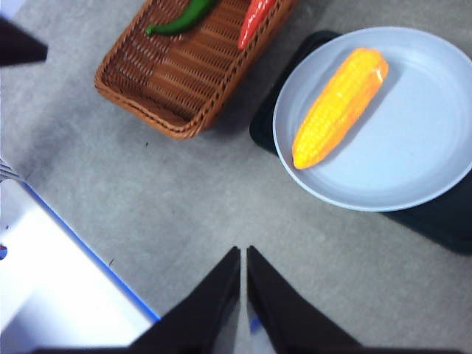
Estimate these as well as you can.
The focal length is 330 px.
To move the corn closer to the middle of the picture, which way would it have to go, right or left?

Left

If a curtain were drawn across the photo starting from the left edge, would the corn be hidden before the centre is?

No

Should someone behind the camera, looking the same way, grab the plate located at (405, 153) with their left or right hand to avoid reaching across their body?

Right

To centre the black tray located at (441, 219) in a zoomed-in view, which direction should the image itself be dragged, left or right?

Left

